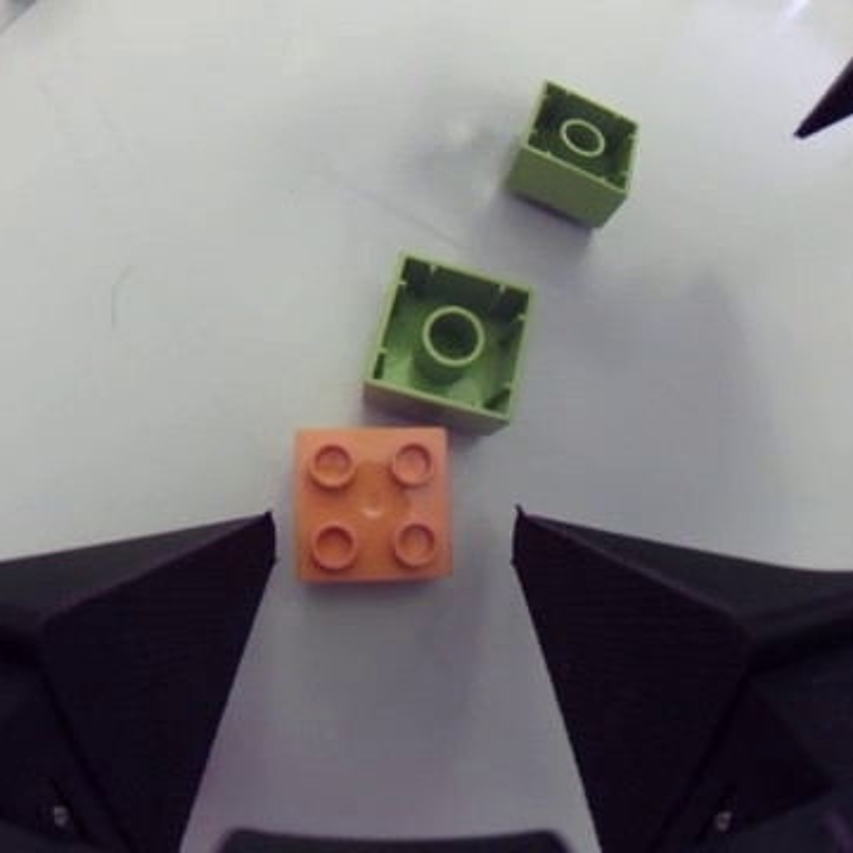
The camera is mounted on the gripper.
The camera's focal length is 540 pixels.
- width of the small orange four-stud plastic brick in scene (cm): 3.1
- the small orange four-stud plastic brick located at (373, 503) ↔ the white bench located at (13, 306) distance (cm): 12.0
